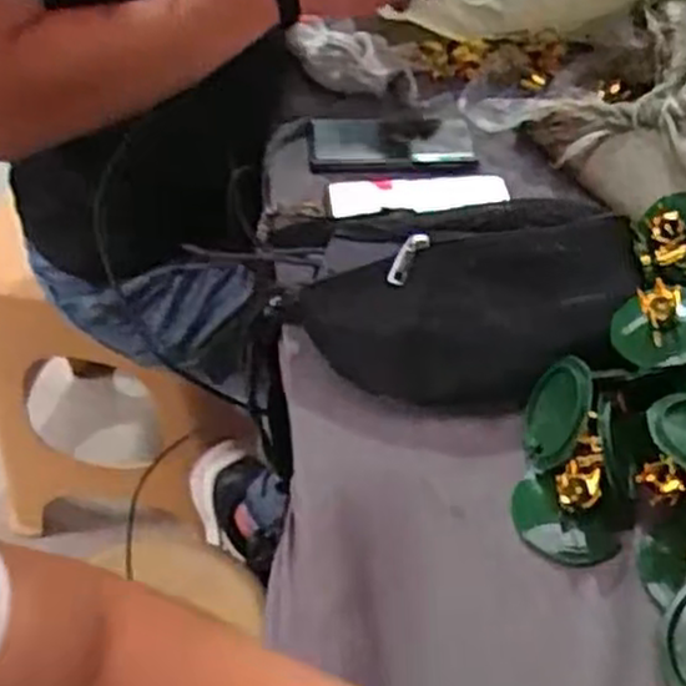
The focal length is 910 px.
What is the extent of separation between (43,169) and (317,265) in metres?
0.334

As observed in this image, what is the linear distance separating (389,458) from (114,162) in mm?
394

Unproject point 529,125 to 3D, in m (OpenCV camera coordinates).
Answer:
(0.177, -0.207, 0.844)

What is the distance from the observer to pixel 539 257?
0.667m

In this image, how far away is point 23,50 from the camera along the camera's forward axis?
25.07 inches

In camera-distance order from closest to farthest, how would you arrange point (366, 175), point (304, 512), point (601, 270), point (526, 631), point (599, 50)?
point (526, 631) → point (304, 512) → point (601, 270) → point (366, 175) → point (599, 50)

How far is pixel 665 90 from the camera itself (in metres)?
0.810

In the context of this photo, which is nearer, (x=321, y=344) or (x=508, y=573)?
(x=508, y=573)

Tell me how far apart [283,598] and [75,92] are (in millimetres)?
374

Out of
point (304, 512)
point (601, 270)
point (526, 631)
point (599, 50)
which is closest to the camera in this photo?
point (526, 631)

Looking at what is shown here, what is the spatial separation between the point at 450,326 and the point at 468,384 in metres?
0.044

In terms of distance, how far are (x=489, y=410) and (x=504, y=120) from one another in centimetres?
36.4

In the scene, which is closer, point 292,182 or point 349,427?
point 349,427

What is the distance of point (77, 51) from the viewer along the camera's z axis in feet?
2.127

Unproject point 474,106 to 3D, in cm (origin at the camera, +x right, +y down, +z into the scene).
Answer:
(13.2, -23.7, 89.6)

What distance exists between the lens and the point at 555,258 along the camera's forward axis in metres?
0.669

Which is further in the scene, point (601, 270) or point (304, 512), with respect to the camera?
point (601, 270)

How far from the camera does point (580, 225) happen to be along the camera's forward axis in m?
0.686

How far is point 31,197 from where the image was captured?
2.949ft

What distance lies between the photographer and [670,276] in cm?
69.4

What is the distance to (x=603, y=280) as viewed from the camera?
0.669 metres

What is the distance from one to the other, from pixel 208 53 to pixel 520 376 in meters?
0.334

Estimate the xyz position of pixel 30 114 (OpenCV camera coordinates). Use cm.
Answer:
(-21.8, -16.2, 66.6)
